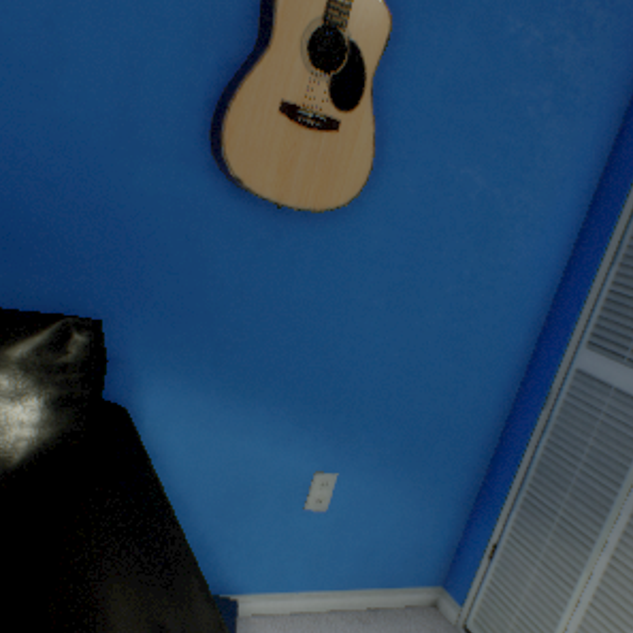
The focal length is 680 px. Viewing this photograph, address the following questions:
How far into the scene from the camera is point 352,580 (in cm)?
219

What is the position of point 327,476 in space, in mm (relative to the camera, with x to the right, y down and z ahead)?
(34, 490, 2005)

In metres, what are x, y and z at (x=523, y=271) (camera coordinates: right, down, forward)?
(0.63, -0.12, 2.10)

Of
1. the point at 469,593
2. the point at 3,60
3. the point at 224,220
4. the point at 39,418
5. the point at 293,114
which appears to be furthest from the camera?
the point at 469,593

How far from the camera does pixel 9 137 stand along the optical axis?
1450 mm

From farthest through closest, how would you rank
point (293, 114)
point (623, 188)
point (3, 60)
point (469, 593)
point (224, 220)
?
point (469, 593) > point (623, 188) > point (224, 220) > point (293, 114) > point (3, 60)

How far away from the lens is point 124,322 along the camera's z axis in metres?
1.65

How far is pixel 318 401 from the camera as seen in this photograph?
193 centimetres

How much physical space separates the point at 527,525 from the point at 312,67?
4.86ft

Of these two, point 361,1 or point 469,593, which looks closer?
point 361,1

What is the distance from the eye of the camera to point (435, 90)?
1.81 metres

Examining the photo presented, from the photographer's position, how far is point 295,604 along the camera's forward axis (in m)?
2.12

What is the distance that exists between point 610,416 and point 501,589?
0.69 metres

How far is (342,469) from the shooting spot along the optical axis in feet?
6.67

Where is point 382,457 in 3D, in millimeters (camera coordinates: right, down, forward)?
(208, 448, 2085)

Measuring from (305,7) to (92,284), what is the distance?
754 millimetres

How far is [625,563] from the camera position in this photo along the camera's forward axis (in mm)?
1771

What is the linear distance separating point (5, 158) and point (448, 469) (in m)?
1.56

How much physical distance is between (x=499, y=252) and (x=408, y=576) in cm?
114

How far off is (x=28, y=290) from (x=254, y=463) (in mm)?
753

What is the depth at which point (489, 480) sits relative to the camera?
7.45 ft

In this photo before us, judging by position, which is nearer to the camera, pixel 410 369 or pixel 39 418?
pixel 39 418

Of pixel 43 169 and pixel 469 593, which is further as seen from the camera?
pixel 469 593
